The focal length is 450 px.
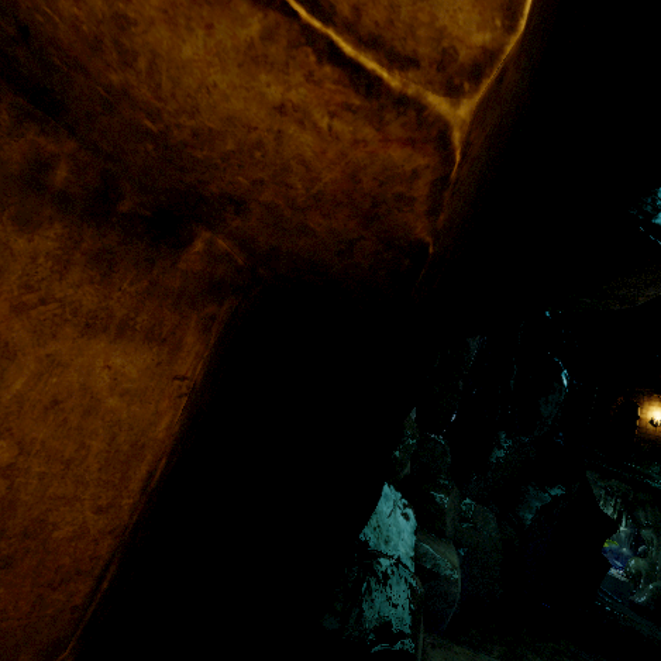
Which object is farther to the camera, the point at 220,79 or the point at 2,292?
the point at 2,292

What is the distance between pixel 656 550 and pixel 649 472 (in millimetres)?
4045

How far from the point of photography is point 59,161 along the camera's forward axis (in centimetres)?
147

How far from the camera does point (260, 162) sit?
1409 mm

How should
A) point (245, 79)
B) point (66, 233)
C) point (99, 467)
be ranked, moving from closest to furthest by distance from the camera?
point (245, 79) < point (66, 233) < point (99, 467)

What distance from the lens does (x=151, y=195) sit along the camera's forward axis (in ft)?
5.27

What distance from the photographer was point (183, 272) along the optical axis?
1.71 meters

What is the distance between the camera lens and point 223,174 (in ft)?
4.81

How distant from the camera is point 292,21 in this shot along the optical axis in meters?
1.03

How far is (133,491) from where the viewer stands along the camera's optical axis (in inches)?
65.4

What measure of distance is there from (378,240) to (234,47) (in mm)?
870

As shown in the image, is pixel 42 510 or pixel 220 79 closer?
pixel 220 79

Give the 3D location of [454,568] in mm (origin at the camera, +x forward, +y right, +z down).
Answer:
(10226, 2533, 4945)

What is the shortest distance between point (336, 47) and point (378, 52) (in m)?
0.12

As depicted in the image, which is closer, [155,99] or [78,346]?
[155,99]

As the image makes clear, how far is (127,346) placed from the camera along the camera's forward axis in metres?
1.59

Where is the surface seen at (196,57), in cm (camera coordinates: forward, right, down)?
(112, -36, -73)

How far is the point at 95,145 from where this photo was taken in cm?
145

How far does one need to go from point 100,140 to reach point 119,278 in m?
0.48

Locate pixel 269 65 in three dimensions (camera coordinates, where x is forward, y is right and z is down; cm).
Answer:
(112, -16, -70)

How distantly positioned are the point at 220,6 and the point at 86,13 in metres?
0.37

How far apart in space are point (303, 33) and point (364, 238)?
0.81m

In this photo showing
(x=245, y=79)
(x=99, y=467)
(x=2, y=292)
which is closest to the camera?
(x=245, y=79)
